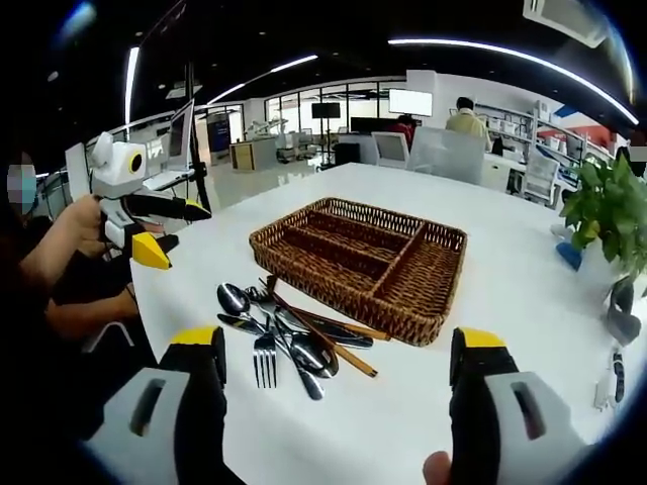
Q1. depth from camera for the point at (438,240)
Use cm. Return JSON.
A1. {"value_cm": 40.6}

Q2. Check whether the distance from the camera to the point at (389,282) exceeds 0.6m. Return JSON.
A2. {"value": false}

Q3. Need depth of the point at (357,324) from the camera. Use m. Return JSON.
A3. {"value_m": 0.264}

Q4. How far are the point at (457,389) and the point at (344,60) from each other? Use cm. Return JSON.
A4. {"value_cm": 496.5}

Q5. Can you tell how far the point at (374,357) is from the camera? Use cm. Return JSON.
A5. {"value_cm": 21.8}

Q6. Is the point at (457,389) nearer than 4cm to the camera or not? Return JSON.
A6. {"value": false}

